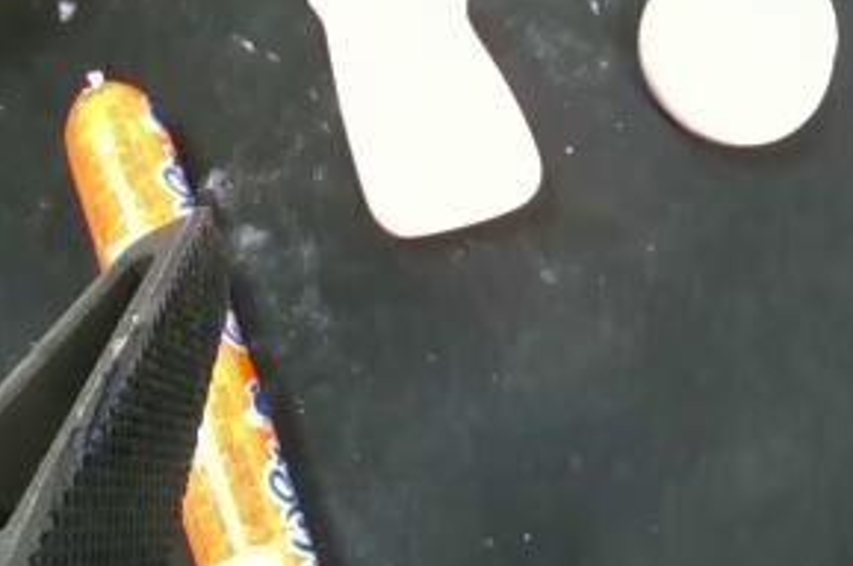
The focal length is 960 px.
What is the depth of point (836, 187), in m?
0.344
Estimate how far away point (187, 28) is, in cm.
30.6
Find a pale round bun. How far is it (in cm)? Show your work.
Position in the image: (742, 16)
Edges: (641, 45), (836, 45)
Apparent size = 836 − 641 = 195 px
Real size ≈ 6.6 cm
Depth = focal length × real size ÷ apparent size = 960 × 6.6 ÷ 195 = 32.5 cm
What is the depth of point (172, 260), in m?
0.106
